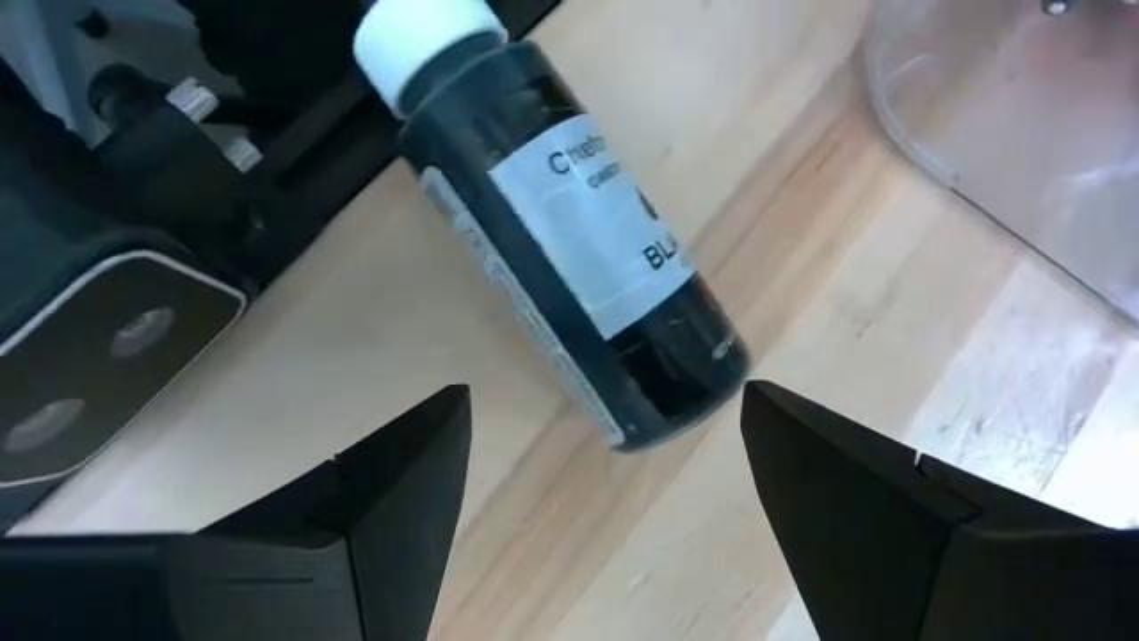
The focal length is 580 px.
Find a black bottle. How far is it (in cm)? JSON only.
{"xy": [570, 250], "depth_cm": 10.3}
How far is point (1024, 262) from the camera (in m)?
0.166
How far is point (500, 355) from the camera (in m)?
0.133
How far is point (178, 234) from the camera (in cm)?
8.6
